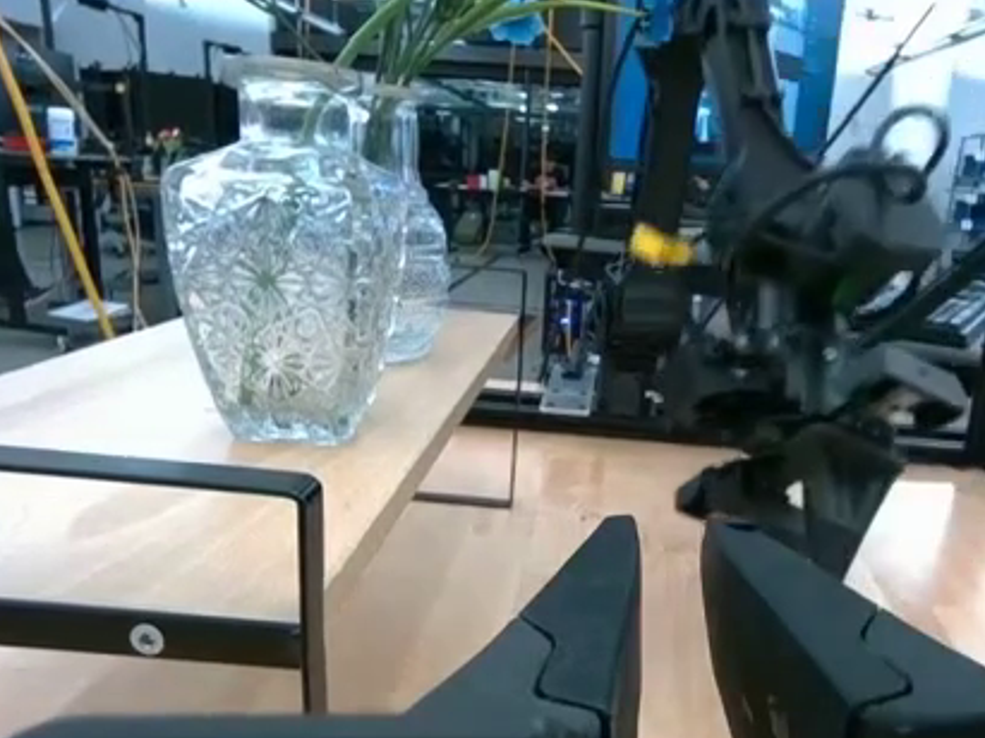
<question>my fingertips and the empty vase at <281, 262>, less than 8cm apart? Answer yes or no.</question>
<answer>No.</answer>
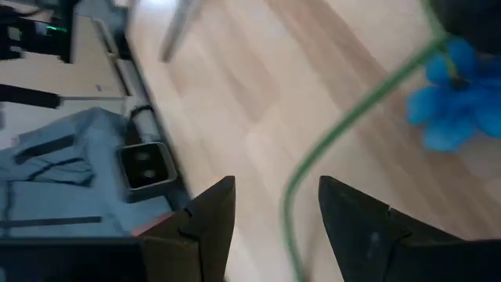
<question>my fingertips and the blue blossom at <453, 102>, less than 3.4cm apart? Answer yes or no.</question>
<answer>No.</answer>
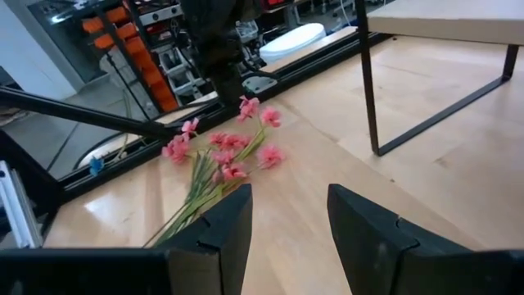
<question>my fingertips and the pink flowers at <226, 155>, less than 40cm apart? Answer yes or no.</question>
<answer>Yes.</answer>
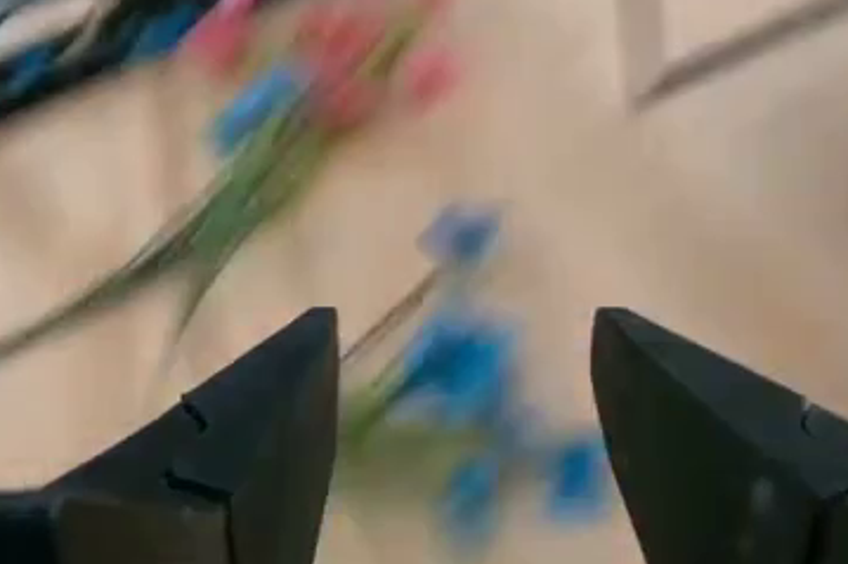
<question>my fingertips and the blue blossoms at <454, 357>, less than 30cm apart? Answer yes or no.</question>
<answer>Yes.</answer>
